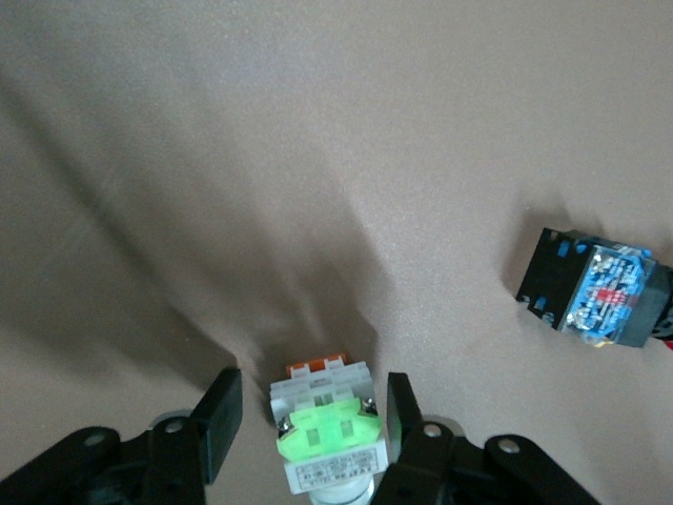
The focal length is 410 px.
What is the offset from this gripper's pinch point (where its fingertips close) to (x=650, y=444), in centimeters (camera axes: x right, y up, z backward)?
(17.0, -3.4, -4.4)

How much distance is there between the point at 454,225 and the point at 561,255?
1.56 inches

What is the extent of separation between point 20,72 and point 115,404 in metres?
0.111

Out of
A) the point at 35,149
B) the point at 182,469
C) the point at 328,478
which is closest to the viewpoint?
the point at 182,469

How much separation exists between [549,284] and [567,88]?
0.231 ft

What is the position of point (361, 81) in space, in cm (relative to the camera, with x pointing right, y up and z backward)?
(0.7, 5.6, -13.0)

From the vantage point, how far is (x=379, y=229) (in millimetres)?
147

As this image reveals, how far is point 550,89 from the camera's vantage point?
5.63 inches

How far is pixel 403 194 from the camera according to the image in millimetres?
144

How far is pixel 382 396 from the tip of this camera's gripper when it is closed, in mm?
29

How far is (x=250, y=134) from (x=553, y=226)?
120 millimetres

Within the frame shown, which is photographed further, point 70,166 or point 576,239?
point 576,239

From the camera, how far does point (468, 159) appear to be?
145 mm

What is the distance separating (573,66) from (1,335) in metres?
0.214

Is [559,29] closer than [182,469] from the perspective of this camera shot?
No

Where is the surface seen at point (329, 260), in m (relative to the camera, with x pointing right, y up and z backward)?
(-0.004, -0.001, -0.147)

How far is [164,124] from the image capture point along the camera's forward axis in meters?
0.123

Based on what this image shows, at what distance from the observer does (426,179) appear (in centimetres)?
14.4

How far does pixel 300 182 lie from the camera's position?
137mm

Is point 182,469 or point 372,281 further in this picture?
point 372,281

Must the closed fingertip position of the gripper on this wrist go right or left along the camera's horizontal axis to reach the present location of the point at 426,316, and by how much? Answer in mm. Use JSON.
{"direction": "right", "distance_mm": 45}

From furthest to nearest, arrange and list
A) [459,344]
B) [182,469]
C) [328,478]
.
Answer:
[459,344]
[328,478]
[182,469]

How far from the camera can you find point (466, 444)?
4.68 inches

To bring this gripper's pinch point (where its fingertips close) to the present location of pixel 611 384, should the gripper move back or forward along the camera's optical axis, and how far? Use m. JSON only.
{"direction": "forward", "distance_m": 0.027}

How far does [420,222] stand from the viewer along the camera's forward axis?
0.488 ft

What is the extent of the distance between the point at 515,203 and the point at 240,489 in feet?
0.524

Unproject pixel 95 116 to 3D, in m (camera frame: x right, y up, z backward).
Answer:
(-0.072, 0.042, -0.119)
